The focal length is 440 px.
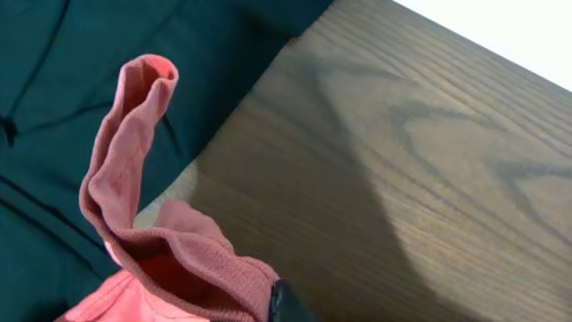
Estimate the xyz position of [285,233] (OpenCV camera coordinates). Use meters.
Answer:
(-0.001, 0.056, 0.341)

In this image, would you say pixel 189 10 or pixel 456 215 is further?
pixel 456 215

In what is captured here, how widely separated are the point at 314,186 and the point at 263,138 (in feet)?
0.184

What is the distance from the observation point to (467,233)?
0.374 metres

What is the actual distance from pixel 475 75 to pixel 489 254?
15.8cm

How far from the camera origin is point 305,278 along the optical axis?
339 millimetres

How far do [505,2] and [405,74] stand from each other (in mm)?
92

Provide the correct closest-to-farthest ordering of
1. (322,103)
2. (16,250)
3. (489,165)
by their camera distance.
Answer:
1. (16,250)
2. (322,103)
3. (489,165)

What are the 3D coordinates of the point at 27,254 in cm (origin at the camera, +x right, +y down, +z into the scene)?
(-17.5, 6.3, 28.4)

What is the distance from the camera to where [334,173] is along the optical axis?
0.356 m

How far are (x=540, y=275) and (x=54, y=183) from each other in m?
0.398

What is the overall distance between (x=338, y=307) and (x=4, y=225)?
0.247 metres

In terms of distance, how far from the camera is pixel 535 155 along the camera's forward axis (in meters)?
0.399

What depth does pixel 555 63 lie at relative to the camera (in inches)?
15.38

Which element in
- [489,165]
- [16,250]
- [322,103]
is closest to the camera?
[16,250]

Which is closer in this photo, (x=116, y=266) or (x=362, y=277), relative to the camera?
(x=116, y=266)

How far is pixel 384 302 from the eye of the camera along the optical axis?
35.0cm

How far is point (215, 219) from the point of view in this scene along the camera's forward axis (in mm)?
328

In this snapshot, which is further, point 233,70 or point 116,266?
point 233,70

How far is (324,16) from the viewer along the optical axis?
374mm

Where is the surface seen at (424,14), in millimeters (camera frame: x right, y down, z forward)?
(124, -133, 394)

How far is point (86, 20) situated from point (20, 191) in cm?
13.4

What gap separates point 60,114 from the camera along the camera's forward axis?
0.303 meters
